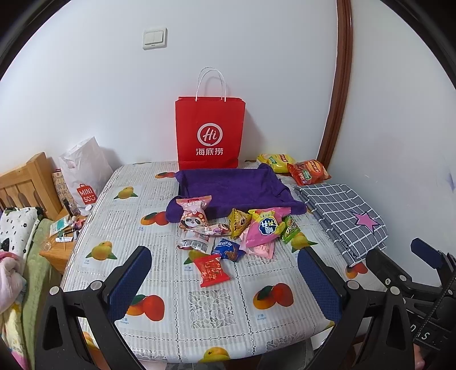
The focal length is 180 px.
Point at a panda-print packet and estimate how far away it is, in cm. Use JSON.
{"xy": [194, 219], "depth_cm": 39.3}
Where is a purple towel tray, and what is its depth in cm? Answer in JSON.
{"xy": [228, 188], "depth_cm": 57.4}
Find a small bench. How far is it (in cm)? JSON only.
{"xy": [217, 310], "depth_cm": 26.4}
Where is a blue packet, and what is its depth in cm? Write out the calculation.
Position in the image: (228, 250)
Edges: (217, 245), (241, 257)
Size in the image = sqrt((241 - 217)^2 + (257 - 245)^2) = 27 px
Real size: about 5.8 cm
Depth = focal length * real size / size in the image = 180 * 5.8 / 27 = 38.7 cm
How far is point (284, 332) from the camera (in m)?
0.23
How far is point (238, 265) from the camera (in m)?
0.35
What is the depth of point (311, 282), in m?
0.09
